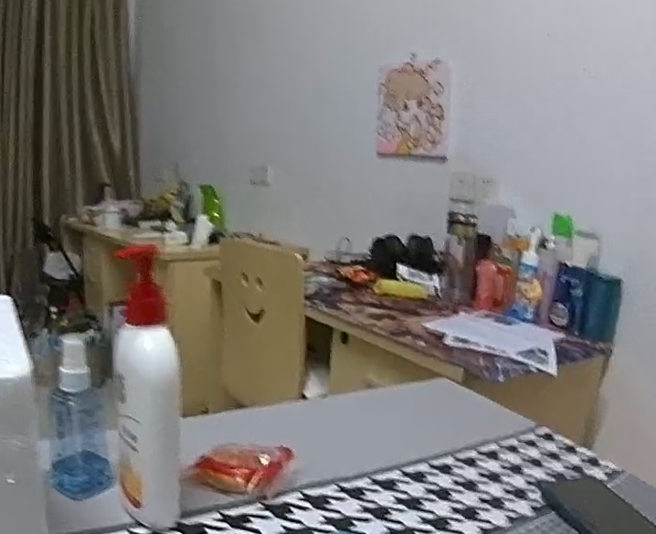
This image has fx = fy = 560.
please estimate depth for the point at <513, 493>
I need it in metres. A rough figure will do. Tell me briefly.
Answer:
About 0.5 meters.
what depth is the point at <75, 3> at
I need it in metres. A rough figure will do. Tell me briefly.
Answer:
Close to 3.4 meters.
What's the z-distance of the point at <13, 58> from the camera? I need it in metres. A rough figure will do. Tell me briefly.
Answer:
It's roughly 3.2 meters from the lens.
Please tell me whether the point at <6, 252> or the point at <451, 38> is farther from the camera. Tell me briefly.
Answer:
The point at <6, 252> is deeper.
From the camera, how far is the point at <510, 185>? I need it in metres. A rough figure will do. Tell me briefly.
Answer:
It's 1.4 meters away.
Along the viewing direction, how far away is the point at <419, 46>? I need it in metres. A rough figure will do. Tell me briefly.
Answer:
I'd say 1.7 meters.
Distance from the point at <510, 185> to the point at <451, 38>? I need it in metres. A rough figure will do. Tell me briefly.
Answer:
Straight line: 0.5 meters.
